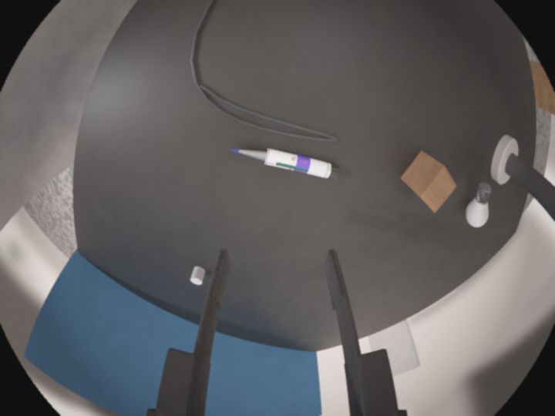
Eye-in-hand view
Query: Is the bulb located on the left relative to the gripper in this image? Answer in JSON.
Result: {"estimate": false}
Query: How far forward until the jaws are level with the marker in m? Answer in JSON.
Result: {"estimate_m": 0.071}
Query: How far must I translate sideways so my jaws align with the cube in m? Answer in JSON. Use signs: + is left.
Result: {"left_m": -0.150}
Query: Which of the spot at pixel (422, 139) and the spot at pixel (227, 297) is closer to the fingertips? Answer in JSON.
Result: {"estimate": "spot at pixel (422, 139)"}
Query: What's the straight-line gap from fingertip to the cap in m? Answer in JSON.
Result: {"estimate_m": 0.195}
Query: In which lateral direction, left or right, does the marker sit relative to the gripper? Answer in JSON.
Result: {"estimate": "right"}
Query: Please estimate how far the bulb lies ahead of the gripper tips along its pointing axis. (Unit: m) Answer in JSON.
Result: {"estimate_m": 0.060}
